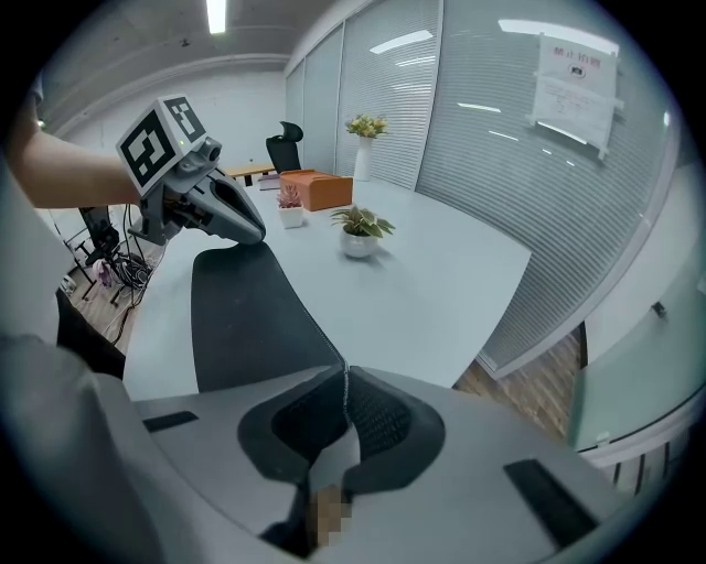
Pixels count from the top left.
> What's the depth to point (x=458, y=328)?
180 mm
> What's the depth to point (x=429, y=284)?
236 mm
> What's the depth to point (x=349, y=292)?
213 mm
